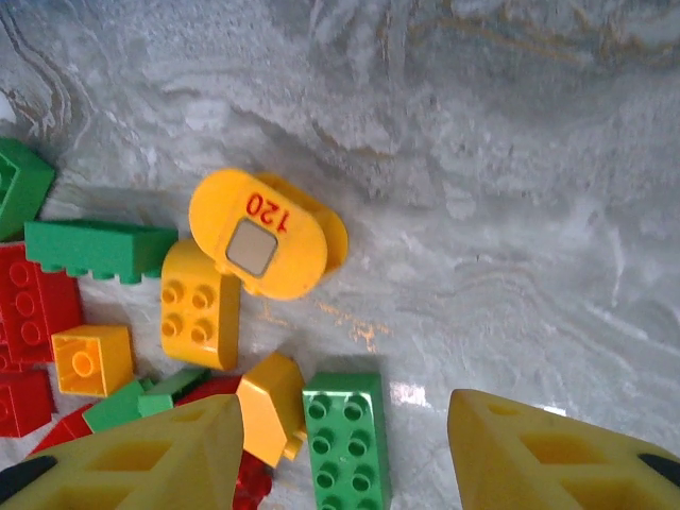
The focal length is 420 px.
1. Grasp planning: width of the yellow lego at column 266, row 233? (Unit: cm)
roughly 6.4 centimetres
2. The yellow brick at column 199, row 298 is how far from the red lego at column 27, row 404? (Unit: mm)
Roughly 140 millimetres.
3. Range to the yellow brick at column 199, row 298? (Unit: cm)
It's 18.8 centimetres away.
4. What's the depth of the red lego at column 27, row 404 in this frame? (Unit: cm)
Close to 23.4 centimetres.
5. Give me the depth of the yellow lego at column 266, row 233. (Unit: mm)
The yellow lego at column 266, row 233 sits about 162 millimetres away.
